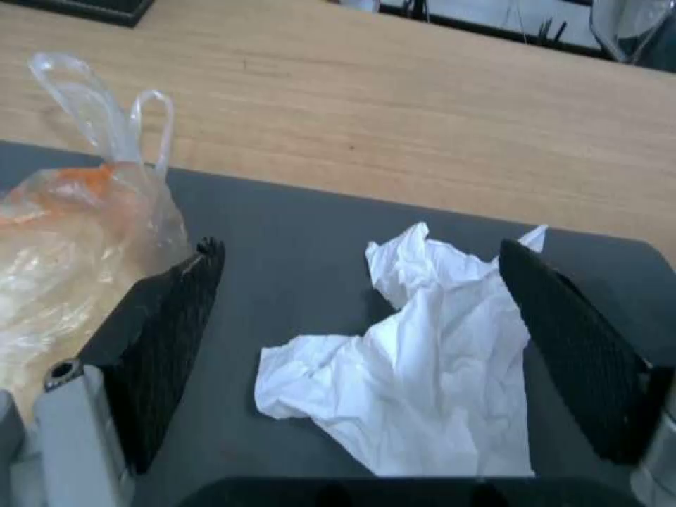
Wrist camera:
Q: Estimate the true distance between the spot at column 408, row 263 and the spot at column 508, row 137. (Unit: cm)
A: 18.4 centimetres
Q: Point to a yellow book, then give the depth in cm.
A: I can't find the yellow book in this picture.
